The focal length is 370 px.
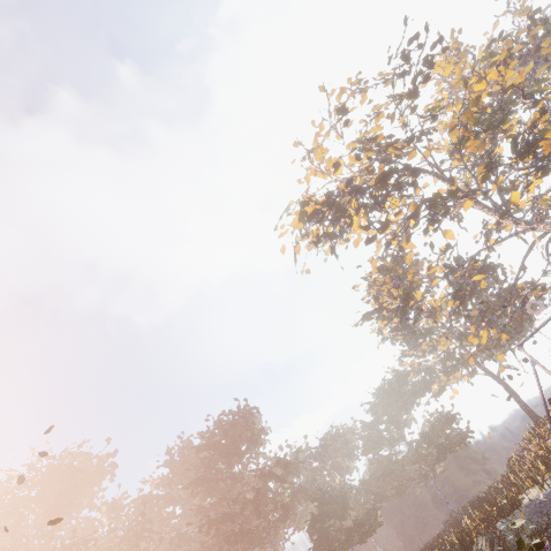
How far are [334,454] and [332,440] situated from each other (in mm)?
3601

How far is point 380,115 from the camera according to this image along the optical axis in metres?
23.6

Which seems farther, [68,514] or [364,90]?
[68,514]

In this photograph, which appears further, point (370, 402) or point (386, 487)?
point (370, 402)

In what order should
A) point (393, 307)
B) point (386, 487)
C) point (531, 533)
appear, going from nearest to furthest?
point (531, 533) < point (386, 487) < point (393, 307)

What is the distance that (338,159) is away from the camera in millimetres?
27309

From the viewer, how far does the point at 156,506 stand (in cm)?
6216

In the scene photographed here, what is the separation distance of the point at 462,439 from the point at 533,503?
32322mm

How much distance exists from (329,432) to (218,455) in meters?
20.8

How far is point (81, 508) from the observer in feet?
178

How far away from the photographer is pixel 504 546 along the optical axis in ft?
51.2

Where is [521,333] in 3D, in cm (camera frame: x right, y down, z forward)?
(3358, 802, 4793)

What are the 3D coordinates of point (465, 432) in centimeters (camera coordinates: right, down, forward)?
(2588, 2147, 4724)

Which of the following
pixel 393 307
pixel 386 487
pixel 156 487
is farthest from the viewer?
pixel 156 487

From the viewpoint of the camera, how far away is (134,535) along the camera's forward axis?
154ft

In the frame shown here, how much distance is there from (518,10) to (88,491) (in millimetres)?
77429

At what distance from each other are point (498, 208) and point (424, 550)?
2744 cm

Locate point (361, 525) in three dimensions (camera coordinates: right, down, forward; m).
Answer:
(7.26, 20.98, 28.98)

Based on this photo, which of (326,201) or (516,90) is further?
(516,90)

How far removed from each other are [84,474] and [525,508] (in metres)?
57.7

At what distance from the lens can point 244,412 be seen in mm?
50661

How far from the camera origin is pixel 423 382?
153ft

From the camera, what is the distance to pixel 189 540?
51.7 meters
